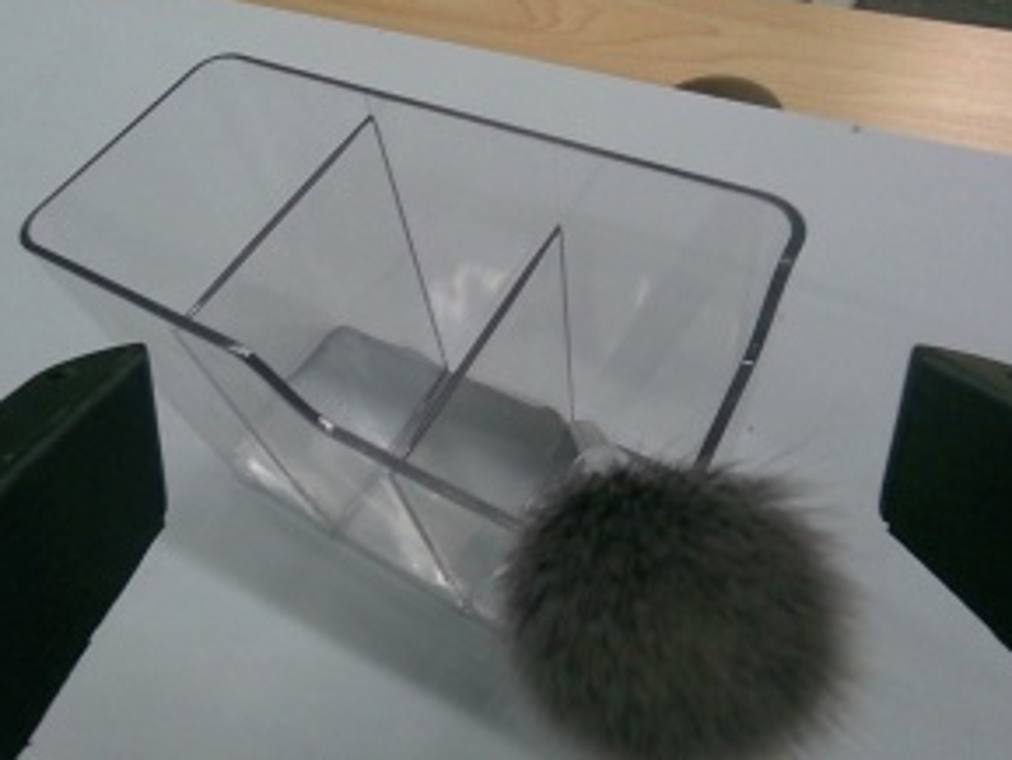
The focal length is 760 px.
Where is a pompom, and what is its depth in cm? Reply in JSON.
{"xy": [677, 607], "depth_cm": 5.8}
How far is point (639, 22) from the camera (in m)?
0.35
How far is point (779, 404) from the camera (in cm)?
20.6
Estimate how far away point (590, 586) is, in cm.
5.9
